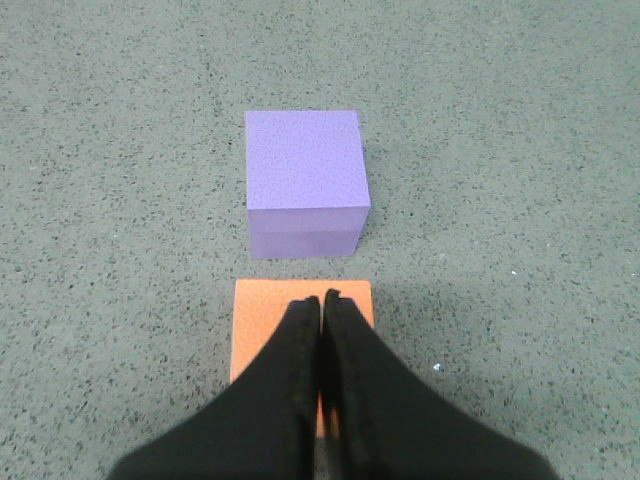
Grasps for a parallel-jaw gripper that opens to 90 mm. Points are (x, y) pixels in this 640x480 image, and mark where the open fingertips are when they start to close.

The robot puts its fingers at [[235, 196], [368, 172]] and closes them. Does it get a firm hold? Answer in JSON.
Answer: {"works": true}

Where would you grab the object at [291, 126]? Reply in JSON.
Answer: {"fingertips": [[228, 190], [374, 187]]}

